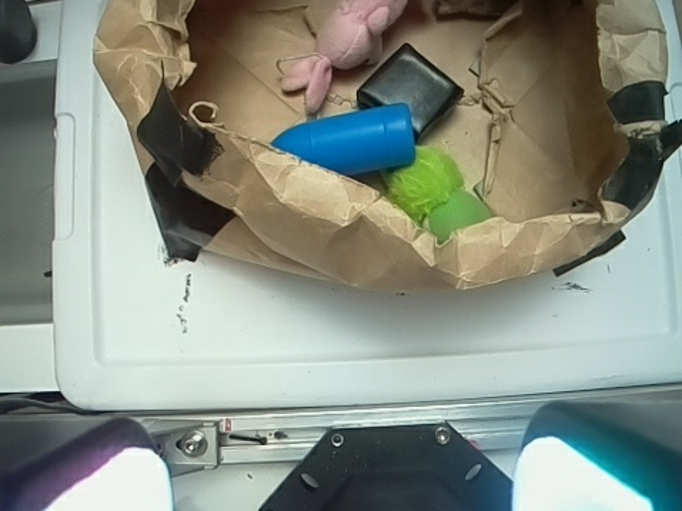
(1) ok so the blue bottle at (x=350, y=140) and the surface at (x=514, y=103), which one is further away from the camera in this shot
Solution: Between the blue bottle at (x=350, y=140) and the surface at (x=514, y=103), the more distant from the lens is the surface at (x=514, y=103).
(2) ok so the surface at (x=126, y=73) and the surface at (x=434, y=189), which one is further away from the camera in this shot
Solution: Between the surface at (x=126, y=73) and the surface at (x=434, y=189), the more distant from the lens is the surface at (x=434, y=189).
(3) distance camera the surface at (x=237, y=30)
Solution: The distance from the camera to the surface at (x=237, y=30) comes out to 12.9 in.
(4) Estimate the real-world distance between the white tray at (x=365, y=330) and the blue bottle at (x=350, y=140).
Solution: The segment joining the white tray at (x=365, y=330) and the blue bottle at (x=350, y=140) has a length of 4.6 in.
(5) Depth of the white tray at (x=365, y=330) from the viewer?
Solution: From the viewpoint of this photo, the white tray at (x=365, y=330) is 11.9 in away.
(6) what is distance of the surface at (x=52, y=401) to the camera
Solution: The distance from the camera to the surface at (x=52, y=401) comes out to 12.2 in.
